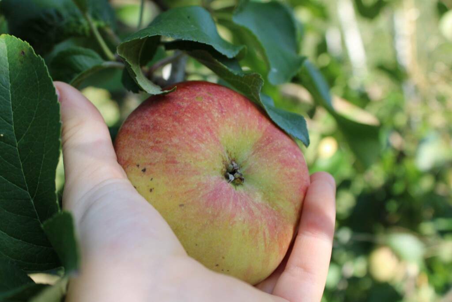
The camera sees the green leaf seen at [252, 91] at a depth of 25.8 cm.
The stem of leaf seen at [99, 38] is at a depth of 28.9 cm.
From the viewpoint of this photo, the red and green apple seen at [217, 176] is 24.1 cm away.
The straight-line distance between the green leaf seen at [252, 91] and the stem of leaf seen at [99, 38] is 7.7 cm.
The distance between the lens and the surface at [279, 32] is 32.9 cm.
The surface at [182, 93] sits 25.4 cm from the camera.
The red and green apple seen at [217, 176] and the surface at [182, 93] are 3.7 cm apart.
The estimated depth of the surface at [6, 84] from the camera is 22.6 cm.
